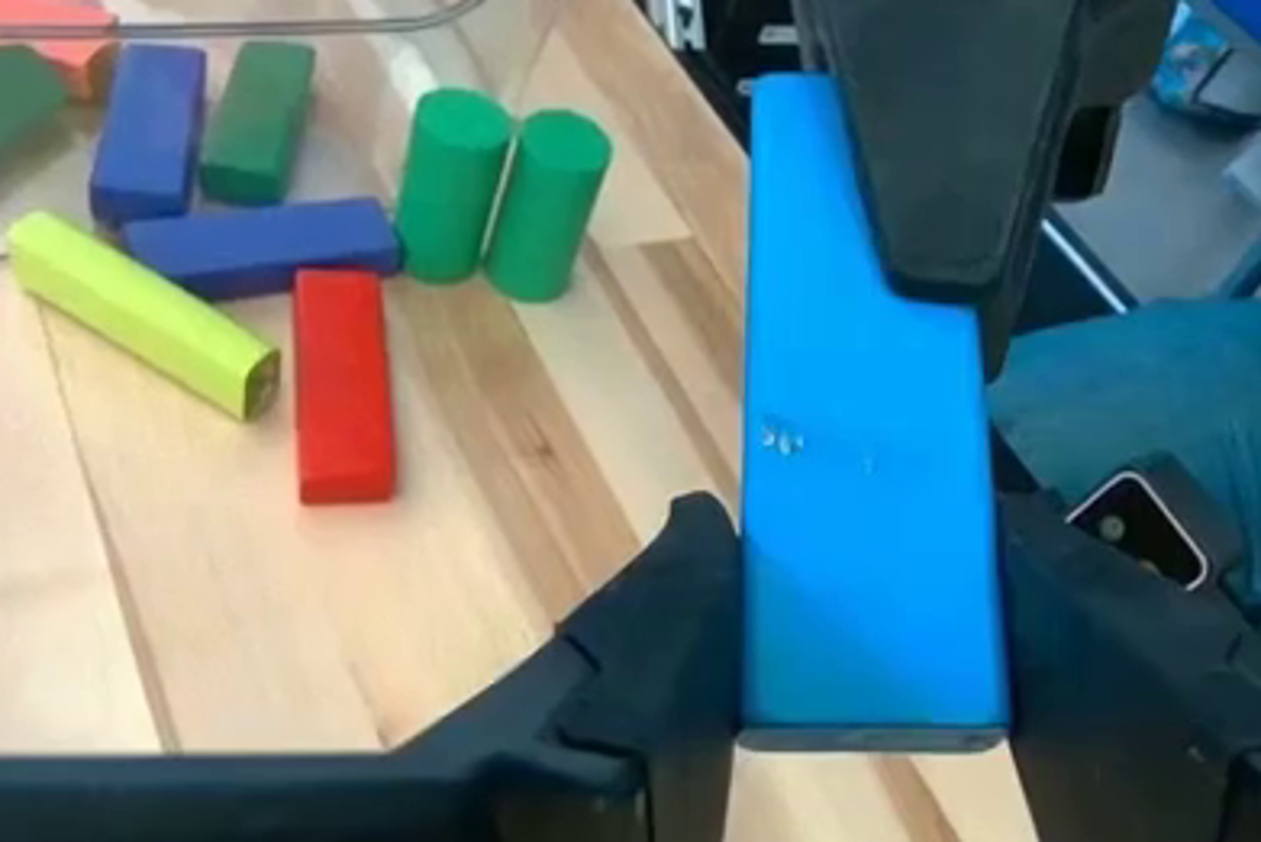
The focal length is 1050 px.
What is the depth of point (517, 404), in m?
0.331
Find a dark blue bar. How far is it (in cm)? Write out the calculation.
Pixel: (249, 250)
Edges: (257, 209), (264, 293)
Size in pixels = sqrt((264 - 257)^2 + (293 - 209)^2) = 84 px
Physical size ≈ 2.6 cm
Distance = focal length * physical size / size in pixels = 1050 * 2.6 / 84 = 32.5 cm
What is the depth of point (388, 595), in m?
0.276
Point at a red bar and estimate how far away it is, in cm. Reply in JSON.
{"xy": [343, 385], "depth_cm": 29.4}
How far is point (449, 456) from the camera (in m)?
0.309
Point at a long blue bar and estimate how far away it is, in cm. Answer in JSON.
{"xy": [869, 427], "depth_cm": 10.3}
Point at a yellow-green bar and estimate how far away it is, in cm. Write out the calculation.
Pixel: (143, 311)
Edges: (9, 232), (271, 392)
Size in pixels = sqrt((271 - 9)^2 + (392 - 232)^2) = 307 px
Physical size ≈ 7.8 cm
Distance = focal length * physical size / size in pixels = 1050 * 7.8 / 307 = 26.7 cm
